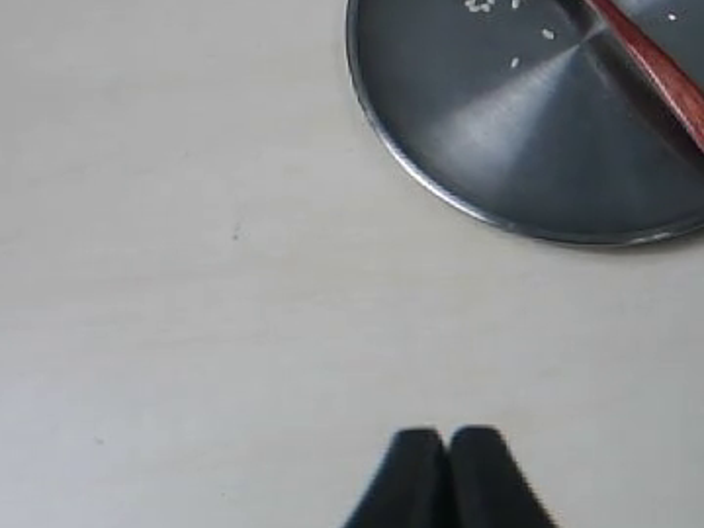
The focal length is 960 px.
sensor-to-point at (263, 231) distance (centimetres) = 38.9
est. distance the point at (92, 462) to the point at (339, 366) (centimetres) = 9.4
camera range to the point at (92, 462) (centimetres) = 36.1
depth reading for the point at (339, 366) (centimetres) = 36.7
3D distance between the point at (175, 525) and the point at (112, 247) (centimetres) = 11.2
